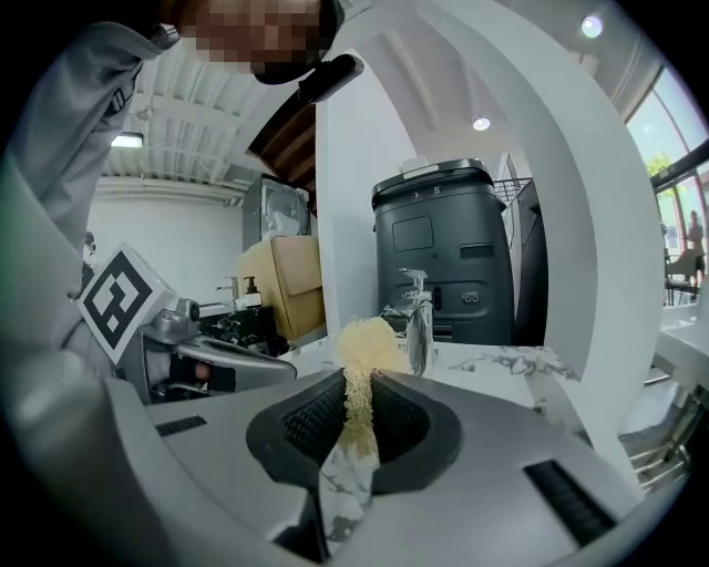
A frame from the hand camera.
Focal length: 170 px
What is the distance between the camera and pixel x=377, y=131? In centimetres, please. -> 137.0 centimetres
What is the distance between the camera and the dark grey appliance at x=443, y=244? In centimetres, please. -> 57.2 centimetres
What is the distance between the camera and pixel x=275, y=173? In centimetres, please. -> 215.9 centimetres
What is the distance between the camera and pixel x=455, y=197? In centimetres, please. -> 54.1 centimetres
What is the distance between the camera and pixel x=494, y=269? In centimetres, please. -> 49.3 centimetres
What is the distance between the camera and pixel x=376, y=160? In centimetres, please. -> 125.3 centimetres
